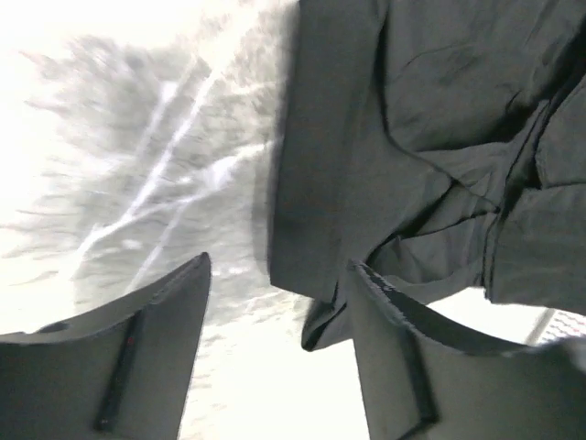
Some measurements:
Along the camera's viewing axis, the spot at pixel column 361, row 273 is 12 cm out.
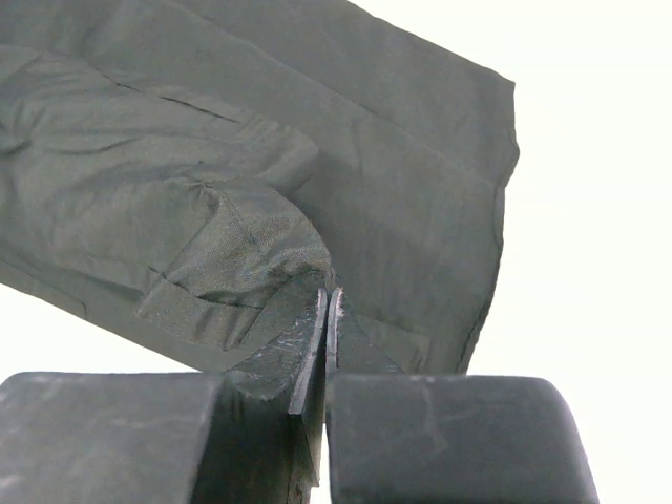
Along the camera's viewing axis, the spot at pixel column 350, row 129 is 38 cm out.
